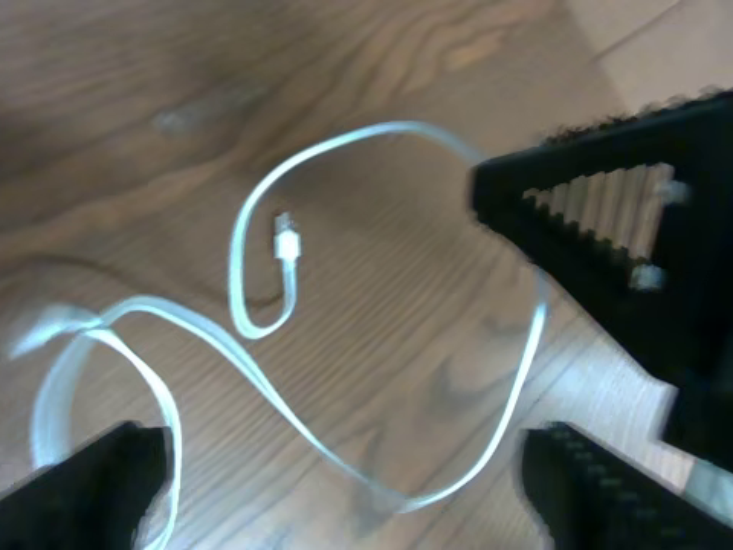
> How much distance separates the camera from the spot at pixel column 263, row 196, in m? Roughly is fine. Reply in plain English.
The distance from the camera to the spot at pixel column 263, row 196 is 0.31m.
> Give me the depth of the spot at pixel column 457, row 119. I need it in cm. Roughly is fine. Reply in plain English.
From the viewpoint of this photo, the spot at pixel column 457, row 119 is 44cm away.
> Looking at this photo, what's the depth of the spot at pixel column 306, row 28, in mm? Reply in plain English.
In this image, the depth of the spot at pixel column 306, row 28 is roughly 365mm.
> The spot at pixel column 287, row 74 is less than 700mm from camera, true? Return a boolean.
True
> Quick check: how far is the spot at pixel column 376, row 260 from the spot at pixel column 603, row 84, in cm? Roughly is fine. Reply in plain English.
Measured point to point, the spot at pixel column 376, row 260 and the spot at pixel column 603, row 84 are 45cm apart.
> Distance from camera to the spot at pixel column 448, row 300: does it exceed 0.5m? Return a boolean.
False
